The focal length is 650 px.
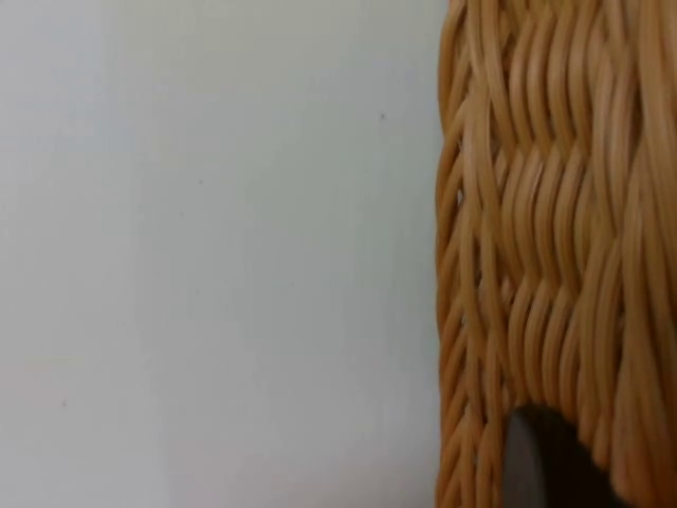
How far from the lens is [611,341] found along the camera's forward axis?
99mm

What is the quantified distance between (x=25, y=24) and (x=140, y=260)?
2.24 inches

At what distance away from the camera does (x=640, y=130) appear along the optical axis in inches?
3.68

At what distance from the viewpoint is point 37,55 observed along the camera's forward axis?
143 millimetres

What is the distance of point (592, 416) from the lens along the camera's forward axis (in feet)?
0.335

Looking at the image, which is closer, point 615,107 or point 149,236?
point 615,107

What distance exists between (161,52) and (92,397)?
0.083m

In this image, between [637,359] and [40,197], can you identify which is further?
[40,197]

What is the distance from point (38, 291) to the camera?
14.9 cm

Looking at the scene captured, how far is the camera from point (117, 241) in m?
0.155

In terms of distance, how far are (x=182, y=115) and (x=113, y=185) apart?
2.3cm

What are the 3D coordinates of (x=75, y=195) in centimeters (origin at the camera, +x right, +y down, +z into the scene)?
(-6.1, -1.6, 15.0)

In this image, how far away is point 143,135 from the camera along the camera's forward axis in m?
0.153

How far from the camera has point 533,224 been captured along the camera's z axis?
0.121m

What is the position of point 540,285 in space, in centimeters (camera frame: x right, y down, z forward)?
(3.7, 0.4, 12.1)

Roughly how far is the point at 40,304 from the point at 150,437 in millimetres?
42

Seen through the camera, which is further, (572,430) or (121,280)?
(121,280)
